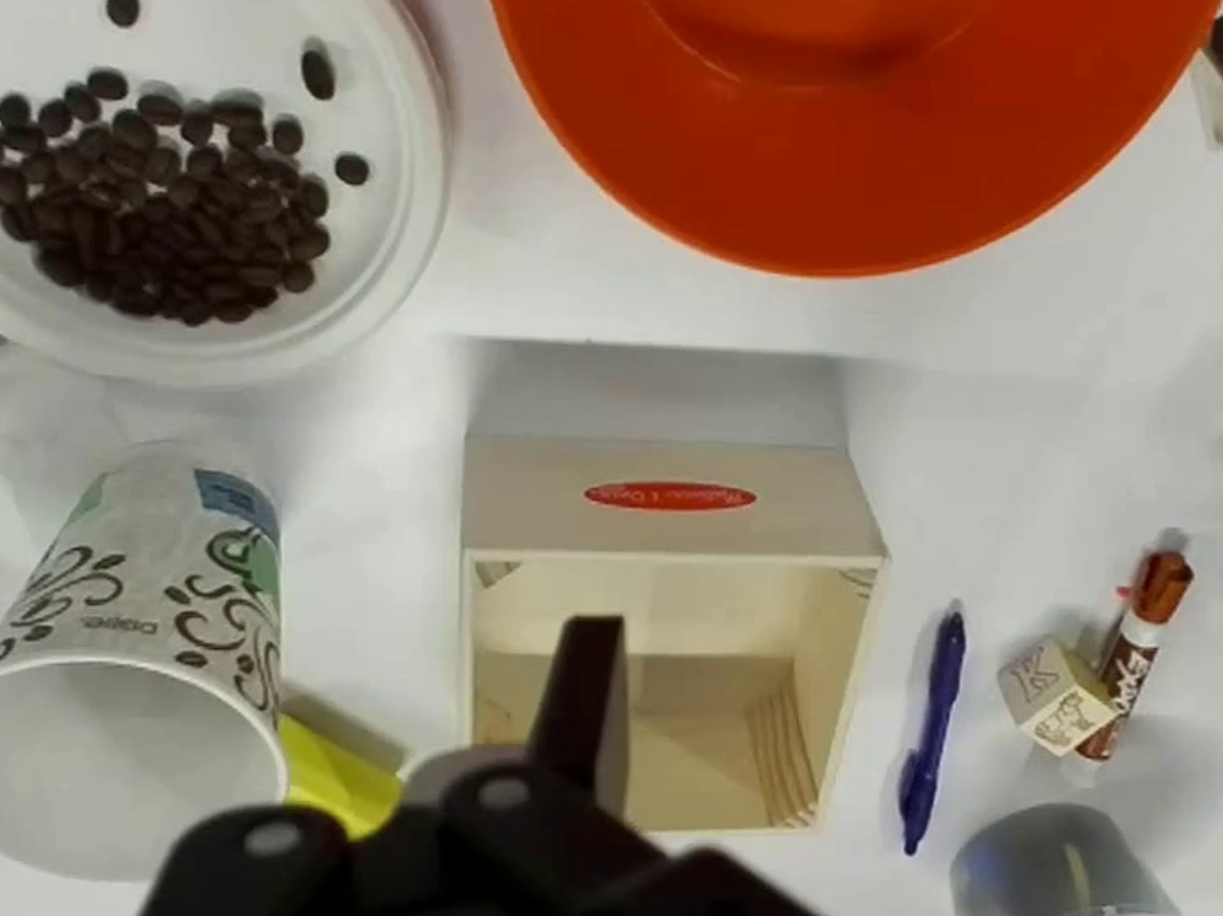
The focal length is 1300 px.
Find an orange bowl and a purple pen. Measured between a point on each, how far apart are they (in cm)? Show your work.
Orange bowl: at (854, 171), depth ≈ 34.4 cm
Purple pen: at (934, 723), depth ≈ 52.7 cm
Gap in the image plane ≈ 18.6 cm
Depth gap = 52.7 - 34.4 = 18.3 cm
Distance = sqrt(gap in the image plane^2 + depth gap^2) = sqrt(18.6^2 + 18.3^2) = 26.1 cm
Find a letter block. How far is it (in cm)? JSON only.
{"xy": [1057, 696], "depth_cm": 50.0}
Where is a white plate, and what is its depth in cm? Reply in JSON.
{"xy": [368, 261], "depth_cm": 37.3}
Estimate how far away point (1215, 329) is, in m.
0.432
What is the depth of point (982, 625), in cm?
51.1
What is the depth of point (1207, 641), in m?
0.528
